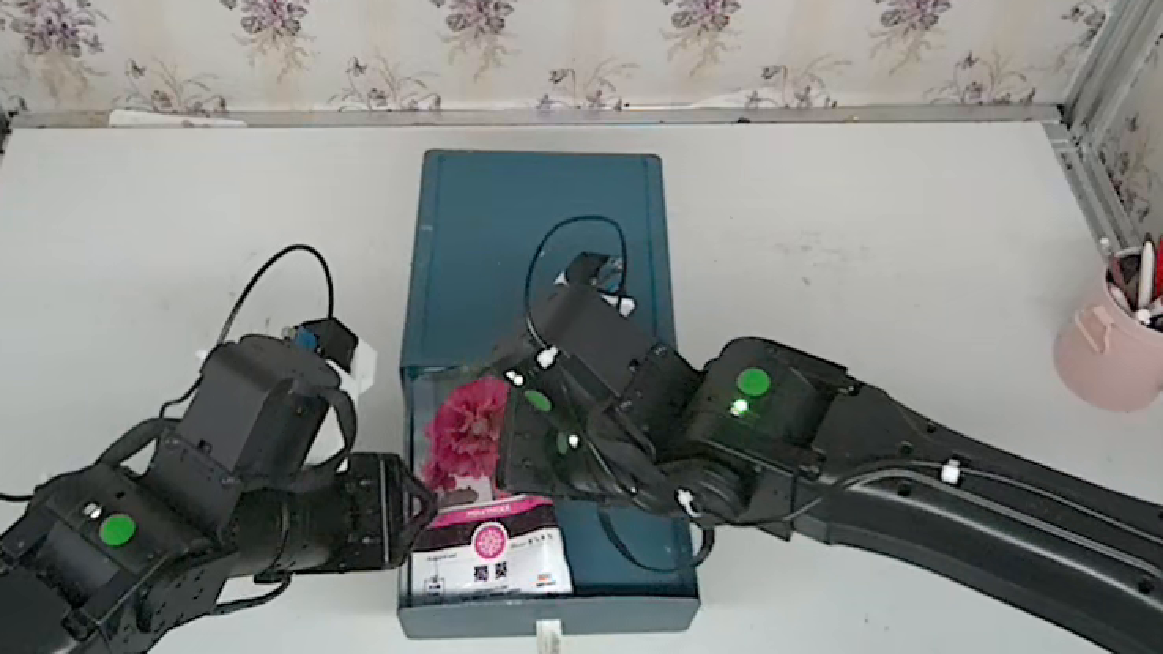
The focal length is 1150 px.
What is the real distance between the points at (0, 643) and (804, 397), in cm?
36.1
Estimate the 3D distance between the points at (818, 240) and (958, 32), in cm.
27.9
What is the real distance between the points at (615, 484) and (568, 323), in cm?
9.3
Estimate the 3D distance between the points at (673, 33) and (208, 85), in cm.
49.6
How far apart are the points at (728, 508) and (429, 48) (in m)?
0.776
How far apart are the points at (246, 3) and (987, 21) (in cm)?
75.9
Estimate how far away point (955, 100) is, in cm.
127.6
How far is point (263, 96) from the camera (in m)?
1.244
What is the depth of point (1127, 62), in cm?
119.4
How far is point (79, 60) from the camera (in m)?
1.204
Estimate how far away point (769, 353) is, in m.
0.542
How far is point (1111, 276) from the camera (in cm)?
96.0
